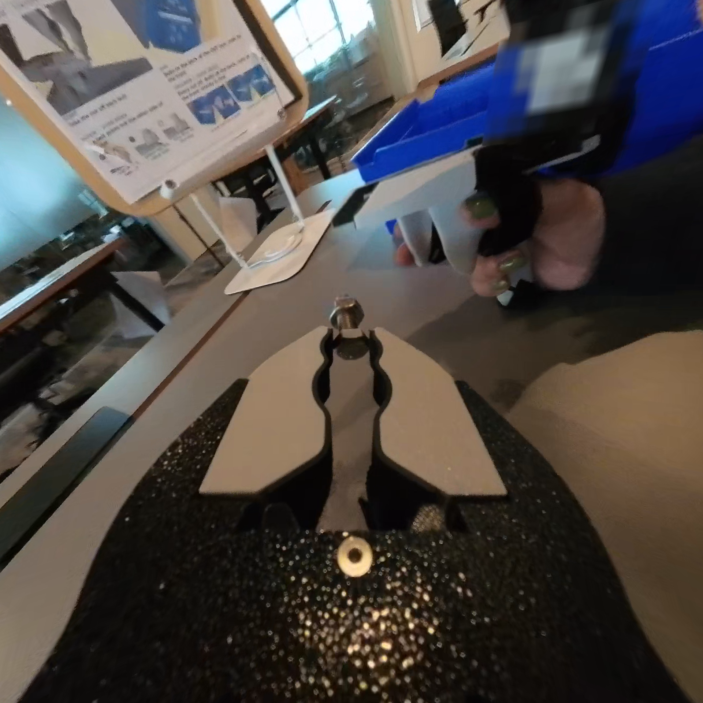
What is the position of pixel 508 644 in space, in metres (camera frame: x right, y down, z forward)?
(0.022, 0.041, 0.041)

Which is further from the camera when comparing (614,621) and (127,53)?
(127,53)

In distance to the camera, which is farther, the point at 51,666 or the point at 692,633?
the point at 692,633

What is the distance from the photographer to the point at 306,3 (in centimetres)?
493.9

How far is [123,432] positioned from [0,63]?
42.1cm

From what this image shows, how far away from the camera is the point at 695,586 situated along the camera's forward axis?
0.351ft

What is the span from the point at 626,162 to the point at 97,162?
55.7cm

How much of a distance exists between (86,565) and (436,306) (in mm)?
355

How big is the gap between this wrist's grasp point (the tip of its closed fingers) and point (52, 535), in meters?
0.352

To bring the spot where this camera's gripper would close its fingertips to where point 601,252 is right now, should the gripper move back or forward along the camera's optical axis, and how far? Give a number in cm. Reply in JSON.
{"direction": "forward", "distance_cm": 3.4}

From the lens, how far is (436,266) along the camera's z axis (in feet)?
1.015

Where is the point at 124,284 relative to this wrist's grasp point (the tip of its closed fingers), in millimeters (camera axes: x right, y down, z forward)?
(-1438, -416, 1723)

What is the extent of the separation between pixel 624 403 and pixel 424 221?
0.503 ft

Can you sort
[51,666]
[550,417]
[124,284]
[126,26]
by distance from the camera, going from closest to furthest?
[51,666] < [550,417] < [126,26] < [124,284]

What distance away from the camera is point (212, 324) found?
44.8 centimetres

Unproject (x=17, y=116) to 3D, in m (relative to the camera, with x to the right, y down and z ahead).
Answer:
(-2.962, -2.085, 2.615)

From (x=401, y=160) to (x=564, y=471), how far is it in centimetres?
30.5

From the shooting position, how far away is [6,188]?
100.60 inches

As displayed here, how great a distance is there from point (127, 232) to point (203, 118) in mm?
4880

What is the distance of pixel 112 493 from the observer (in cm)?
27.6

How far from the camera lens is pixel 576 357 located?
0.599 ft

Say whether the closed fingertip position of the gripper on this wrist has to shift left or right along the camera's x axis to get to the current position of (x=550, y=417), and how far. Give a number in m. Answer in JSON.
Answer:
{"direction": "right", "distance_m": 0.112}

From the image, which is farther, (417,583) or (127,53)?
(127,53)

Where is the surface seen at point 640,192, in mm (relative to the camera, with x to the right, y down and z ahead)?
(160, -88, 164)

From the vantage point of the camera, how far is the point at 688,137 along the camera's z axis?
8.50 inches

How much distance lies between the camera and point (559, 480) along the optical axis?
6.6 centimetres

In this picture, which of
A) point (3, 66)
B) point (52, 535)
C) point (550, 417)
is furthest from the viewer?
point (3, 66)
